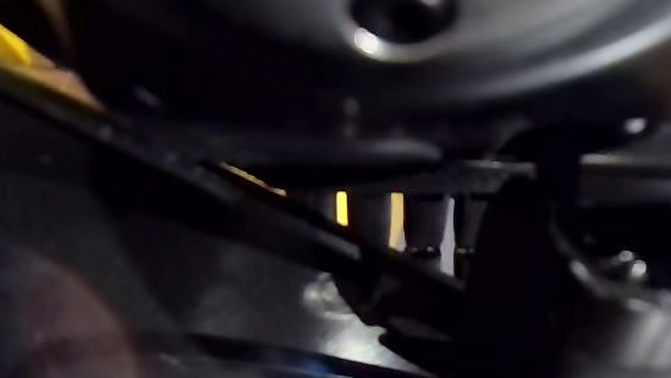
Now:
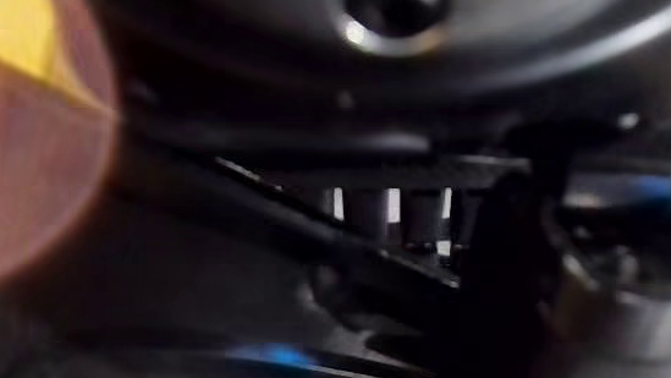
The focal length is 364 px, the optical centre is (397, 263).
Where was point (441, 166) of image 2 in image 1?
on the gripper
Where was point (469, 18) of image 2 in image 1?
moved
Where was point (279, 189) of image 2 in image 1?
on the gripper
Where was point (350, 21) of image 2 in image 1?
moved
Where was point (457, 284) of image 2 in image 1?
on the gripper
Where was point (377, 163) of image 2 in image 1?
on the gripper
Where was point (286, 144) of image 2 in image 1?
on the gripper
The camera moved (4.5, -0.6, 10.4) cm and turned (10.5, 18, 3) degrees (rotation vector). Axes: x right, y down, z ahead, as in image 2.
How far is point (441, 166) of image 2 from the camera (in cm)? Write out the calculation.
Match in image 1: it moves with the camera, so can't triangulate
Depth ~ 6.5 cm
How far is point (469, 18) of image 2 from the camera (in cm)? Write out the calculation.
Match in image 1: it moved, so can't triangulate
Depth ~ 4.5 cm
